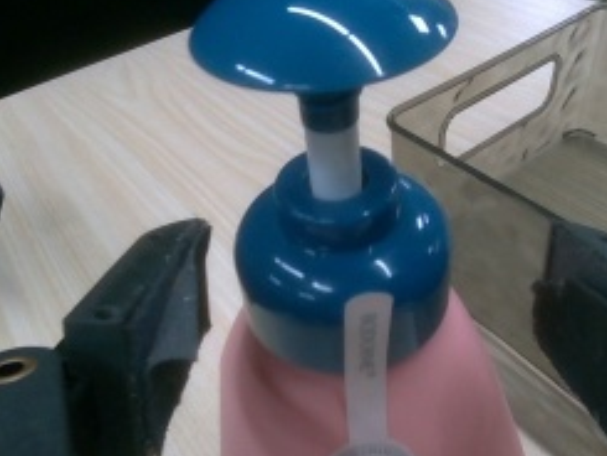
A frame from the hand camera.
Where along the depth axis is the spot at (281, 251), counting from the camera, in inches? Approximately 3.4 inches.
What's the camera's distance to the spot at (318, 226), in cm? Roughly 7.9 centimetres from the viewpoint.
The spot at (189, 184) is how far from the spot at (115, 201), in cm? roughly 4.3 centimetres
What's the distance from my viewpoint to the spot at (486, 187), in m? 0.173 metres, roughly.
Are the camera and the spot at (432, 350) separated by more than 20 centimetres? nope
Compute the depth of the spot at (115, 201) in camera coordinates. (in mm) 314 millimetres or so.
